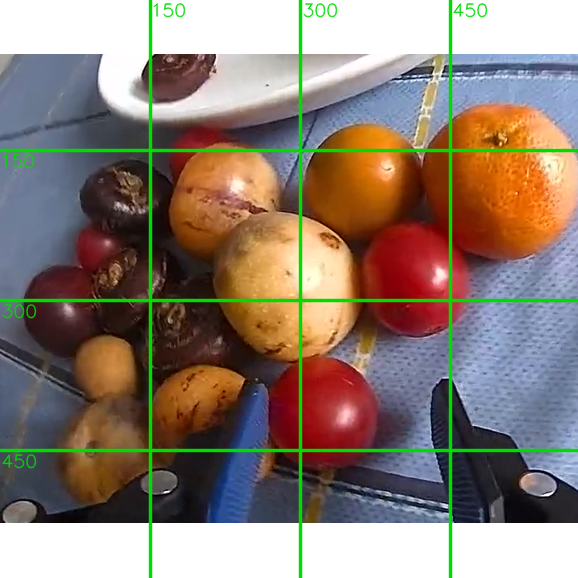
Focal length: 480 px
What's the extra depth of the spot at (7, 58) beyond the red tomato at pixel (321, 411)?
103.1 centimeters

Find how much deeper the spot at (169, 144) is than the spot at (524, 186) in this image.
13.1 centimeters

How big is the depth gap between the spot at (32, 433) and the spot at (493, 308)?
6.9 centimeters

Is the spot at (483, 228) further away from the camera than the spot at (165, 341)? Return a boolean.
False

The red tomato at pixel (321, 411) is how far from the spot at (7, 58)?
152.4 centimeters

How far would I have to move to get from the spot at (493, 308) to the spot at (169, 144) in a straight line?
18.4 centimeters

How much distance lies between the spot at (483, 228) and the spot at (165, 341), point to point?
10.6 centimeters

